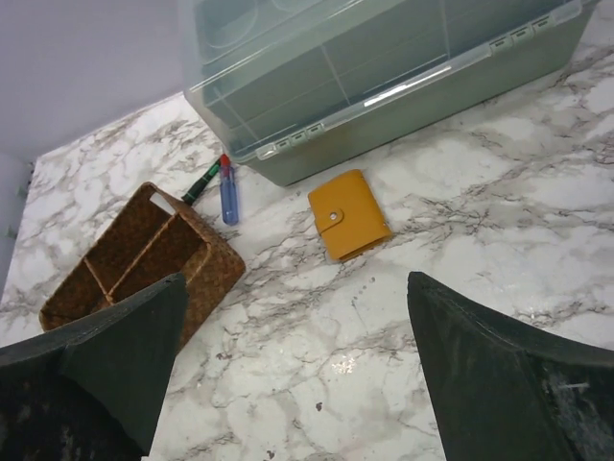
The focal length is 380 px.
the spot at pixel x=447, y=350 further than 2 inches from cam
yes
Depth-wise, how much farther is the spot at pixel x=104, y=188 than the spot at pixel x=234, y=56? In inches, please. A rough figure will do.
14 inches
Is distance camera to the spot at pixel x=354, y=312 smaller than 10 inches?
no
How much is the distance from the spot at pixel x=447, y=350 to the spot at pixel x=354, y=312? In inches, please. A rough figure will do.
14 inches
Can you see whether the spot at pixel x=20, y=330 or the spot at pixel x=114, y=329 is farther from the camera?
the spot at pixel x=20, y=330
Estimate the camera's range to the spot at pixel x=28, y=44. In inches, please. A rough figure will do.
25 inches
